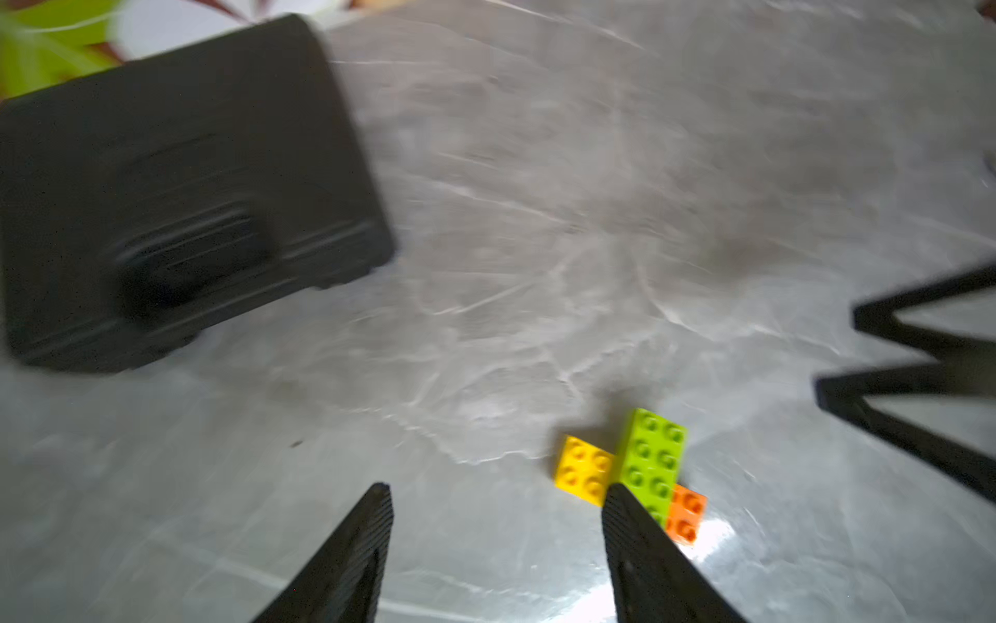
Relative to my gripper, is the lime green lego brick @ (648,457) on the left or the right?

right

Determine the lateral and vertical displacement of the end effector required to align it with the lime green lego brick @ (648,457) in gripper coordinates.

3.7 inches to the right; 3.4 inches down.

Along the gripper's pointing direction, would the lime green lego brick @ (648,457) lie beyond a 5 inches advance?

No.

